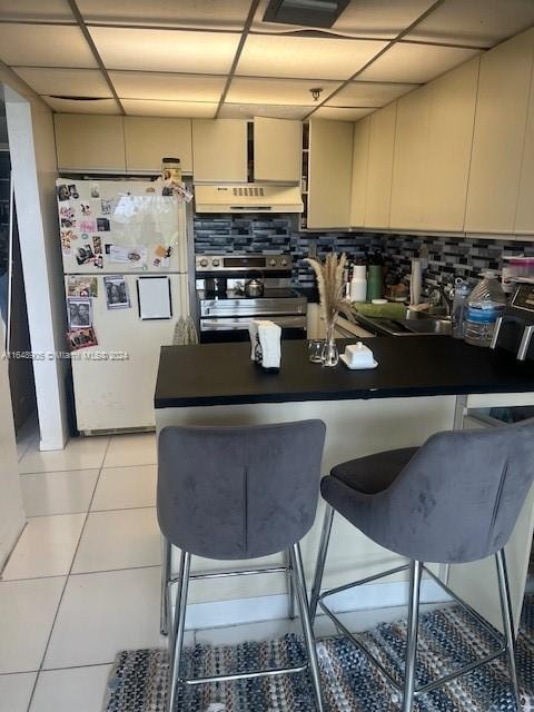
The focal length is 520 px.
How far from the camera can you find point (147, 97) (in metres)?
3.08

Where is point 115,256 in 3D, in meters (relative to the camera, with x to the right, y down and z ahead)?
(-0.97, -0.64, 3.29)

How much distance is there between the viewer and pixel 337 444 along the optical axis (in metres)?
1.79

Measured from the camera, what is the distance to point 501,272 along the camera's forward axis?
8.80 feet

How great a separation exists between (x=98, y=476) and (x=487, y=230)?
2.44 m

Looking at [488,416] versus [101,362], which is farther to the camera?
[101,362]

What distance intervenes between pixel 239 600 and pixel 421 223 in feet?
6.90

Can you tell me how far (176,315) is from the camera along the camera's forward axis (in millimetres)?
3439

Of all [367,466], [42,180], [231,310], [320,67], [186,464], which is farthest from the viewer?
[231,310]

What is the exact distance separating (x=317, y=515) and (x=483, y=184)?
161 cm

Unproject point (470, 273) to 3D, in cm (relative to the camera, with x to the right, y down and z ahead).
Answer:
(118, -48, 299)

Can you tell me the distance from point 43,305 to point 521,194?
2.65 m

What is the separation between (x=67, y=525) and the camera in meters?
2.52

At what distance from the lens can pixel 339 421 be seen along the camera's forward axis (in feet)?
5.84

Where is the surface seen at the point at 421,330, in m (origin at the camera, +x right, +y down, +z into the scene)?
(0.91, -0.15, 3.05)

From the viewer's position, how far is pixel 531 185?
200cm

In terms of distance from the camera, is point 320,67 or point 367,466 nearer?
point 367,466

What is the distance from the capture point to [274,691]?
5.32 ft

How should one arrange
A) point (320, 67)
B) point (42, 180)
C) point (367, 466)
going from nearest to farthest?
point (367, 466) → point (320, 67) → point (42, 180)

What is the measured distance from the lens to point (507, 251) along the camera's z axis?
265 centimetres

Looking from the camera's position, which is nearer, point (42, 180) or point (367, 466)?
point (367, 466)

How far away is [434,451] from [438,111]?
2.09 m

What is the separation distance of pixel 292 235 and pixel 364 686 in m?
3.31
